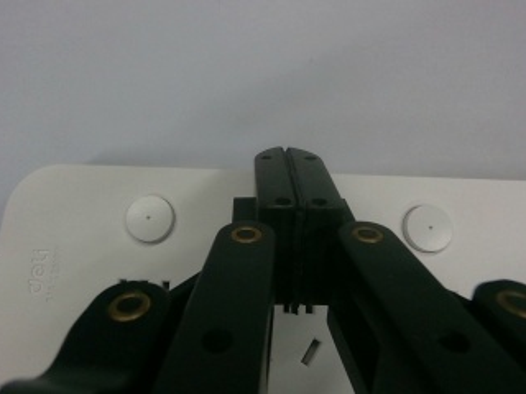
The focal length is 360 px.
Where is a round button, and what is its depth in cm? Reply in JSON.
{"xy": [150, 212], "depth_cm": 10.9}
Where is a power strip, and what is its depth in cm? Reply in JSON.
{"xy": [489, 230], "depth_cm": 11.0}
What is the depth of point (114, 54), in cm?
15.8
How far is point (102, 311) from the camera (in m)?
0.059
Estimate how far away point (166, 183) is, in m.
0.112
